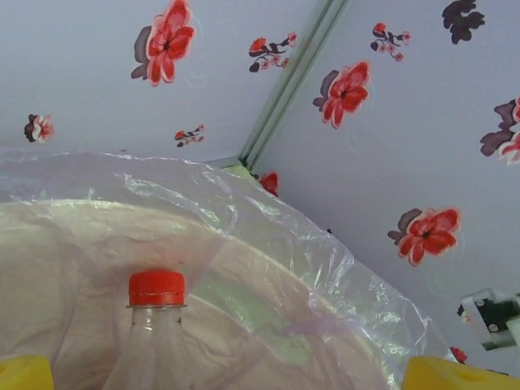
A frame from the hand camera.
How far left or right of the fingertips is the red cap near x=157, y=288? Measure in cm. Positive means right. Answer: -3.7
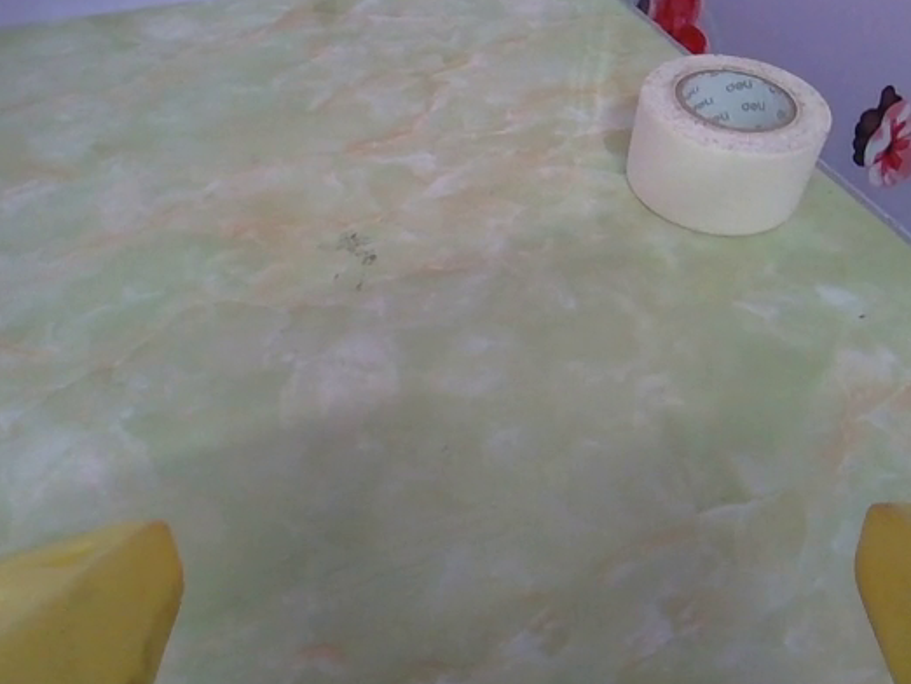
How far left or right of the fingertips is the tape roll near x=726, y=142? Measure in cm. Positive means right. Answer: 7.2
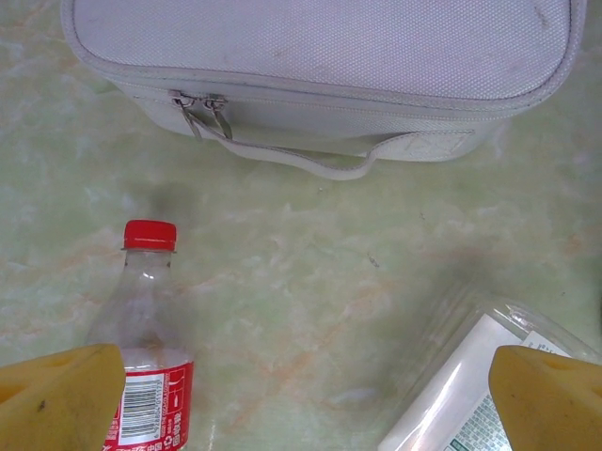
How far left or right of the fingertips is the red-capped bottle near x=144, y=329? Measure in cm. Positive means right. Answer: -11.1
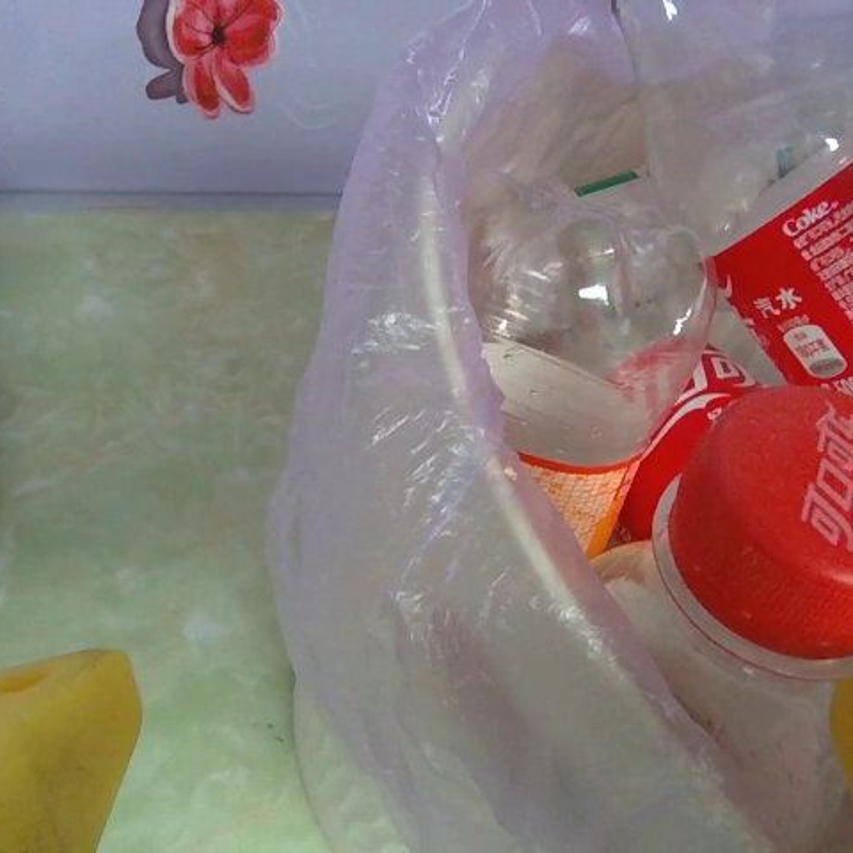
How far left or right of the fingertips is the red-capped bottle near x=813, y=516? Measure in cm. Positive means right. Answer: 3.5
